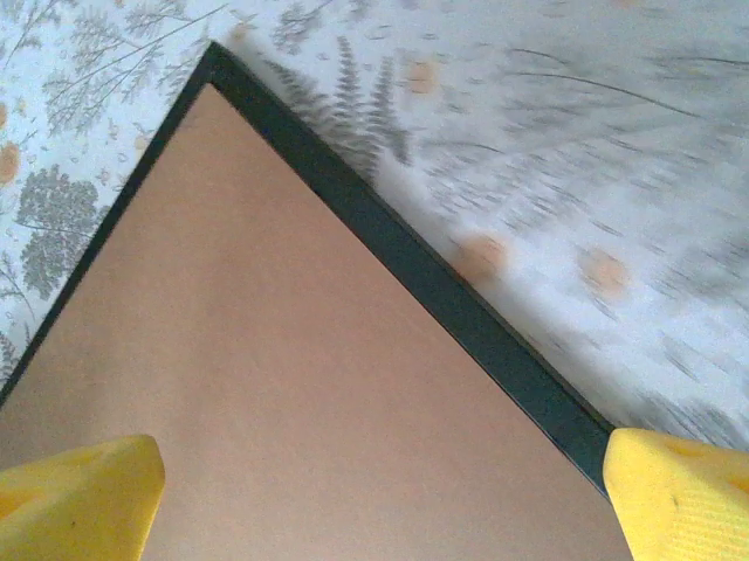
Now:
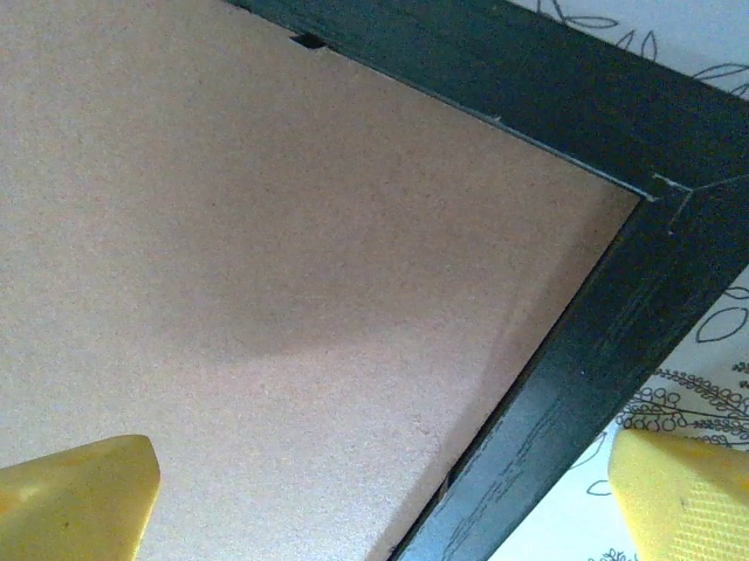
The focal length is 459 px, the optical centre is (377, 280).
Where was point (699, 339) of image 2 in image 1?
out of view
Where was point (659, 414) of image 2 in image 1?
moved
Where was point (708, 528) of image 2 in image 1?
on the gripper
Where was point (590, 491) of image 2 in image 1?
out of view
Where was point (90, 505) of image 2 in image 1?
on the gripper
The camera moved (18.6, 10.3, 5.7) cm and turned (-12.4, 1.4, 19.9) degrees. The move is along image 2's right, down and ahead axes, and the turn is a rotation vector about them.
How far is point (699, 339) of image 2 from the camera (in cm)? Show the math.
In image 1: out of view, so can't triangulate
Depth by eye: about 8.0 cm
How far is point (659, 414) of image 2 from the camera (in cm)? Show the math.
In image 1: it moved, so can't triangulate
Depth by eye: about 8.7 cm
